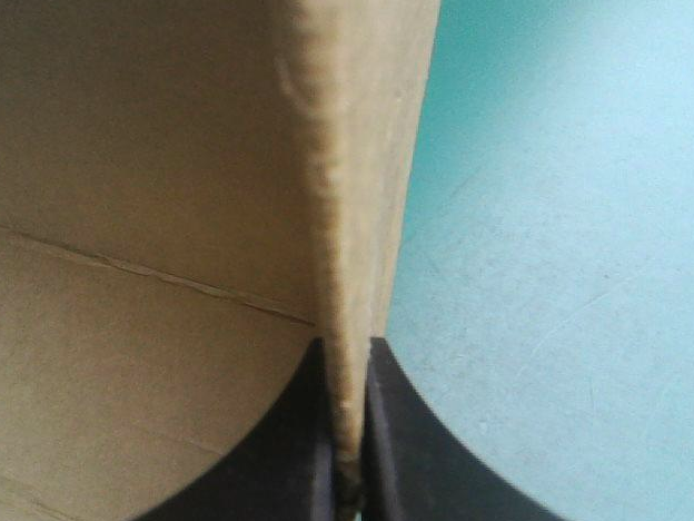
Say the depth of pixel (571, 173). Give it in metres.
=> around 0.286 m
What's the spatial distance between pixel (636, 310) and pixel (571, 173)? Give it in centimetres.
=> around 7.8 cm
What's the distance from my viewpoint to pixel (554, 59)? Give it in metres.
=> around 0.330 m
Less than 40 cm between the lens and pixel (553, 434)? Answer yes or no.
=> yes
